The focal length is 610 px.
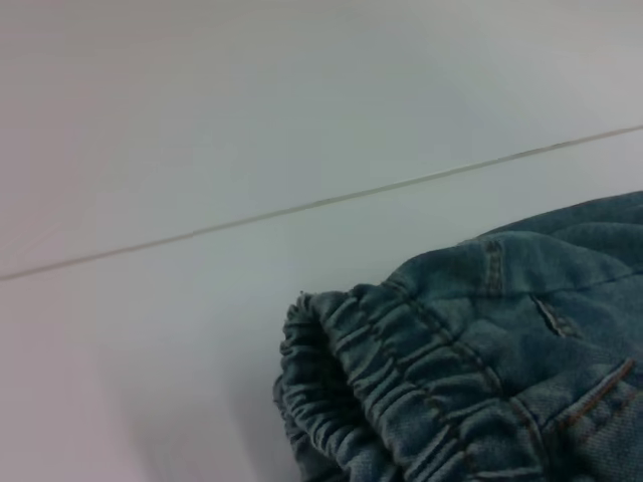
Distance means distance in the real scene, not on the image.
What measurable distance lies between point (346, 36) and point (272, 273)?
29.6 centimetres

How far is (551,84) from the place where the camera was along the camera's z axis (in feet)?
1.560

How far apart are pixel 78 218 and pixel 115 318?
7.6 cm

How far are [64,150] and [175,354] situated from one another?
0.173 meters

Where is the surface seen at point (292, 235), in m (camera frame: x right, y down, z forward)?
(-0.012, -0.005, 0.319)

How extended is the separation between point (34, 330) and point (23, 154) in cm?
14.1

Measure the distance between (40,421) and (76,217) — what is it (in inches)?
4.74

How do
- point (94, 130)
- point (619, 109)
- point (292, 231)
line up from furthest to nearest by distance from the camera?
point (619, 109)
point (94, 130)
point (292, 231)

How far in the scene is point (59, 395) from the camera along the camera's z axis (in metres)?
0.238

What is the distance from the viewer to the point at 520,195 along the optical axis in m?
0.361

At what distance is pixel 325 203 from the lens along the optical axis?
34.2 cm

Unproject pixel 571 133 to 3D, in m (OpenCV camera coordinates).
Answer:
(0.175, -0.076, 0.421)

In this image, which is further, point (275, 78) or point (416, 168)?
point (275, 78)

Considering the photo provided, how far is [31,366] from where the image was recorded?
9.76 inches

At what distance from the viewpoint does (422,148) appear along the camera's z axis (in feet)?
1.288

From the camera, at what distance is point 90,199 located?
33.0cm

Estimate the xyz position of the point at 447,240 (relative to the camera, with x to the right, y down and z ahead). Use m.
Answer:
(0.070, -0.002, 0.324)

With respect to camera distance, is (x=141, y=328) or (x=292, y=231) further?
(x=292, y=231)

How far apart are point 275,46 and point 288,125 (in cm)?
12.3

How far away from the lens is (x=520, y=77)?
1.579 ft

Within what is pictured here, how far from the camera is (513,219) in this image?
0.342 metres

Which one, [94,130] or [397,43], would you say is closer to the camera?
[94,130]

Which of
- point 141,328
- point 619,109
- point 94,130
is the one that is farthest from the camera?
point 619,109
